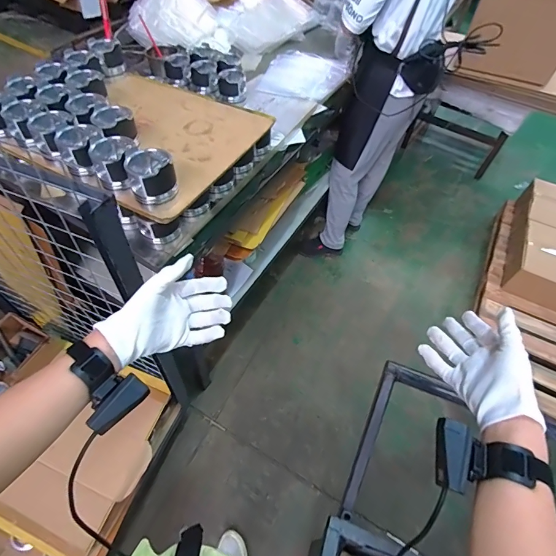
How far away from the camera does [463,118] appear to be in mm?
2425

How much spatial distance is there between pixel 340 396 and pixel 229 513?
0.58 metres

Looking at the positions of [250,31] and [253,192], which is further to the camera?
[250,31]

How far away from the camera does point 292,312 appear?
5.575 feet

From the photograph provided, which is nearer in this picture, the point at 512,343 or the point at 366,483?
the point at 512,343

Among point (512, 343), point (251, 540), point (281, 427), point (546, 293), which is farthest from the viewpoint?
point (546, 293)

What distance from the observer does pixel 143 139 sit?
914 millimetres

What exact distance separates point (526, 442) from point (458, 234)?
189.2cm

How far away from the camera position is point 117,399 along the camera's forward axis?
1.320 ft

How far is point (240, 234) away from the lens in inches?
46.20

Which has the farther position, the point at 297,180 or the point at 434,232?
the point at 434,232

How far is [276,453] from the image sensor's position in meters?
1.36

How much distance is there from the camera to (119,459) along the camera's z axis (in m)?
0.98

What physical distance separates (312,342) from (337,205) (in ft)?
2.08

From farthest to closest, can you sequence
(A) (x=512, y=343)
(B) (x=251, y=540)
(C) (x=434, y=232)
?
1. (C) (x=434, y=232)
2. (B) (x=251, y=540)
3. (A) (x=512, y=343)

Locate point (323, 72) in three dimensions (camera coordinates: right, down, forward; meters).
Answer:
(0.179, -0.824, 1.412)

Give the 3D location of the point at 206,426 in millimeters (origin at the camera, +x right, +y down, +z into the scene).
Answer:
(-276, 566, 1375)

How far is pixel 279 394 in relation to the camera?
148.8 centimetres

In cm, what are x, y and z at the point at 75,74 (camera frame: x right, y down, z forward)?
(-57.5, -57.8, 95.5)

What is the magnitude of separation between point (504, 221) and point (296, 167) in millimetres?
1260

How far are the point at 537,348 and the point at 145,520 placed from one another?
5.465 ft

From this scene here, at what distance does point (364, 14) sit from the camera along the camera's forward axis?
109.2 centimetres

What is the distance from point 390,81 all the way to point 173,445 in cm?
154.2
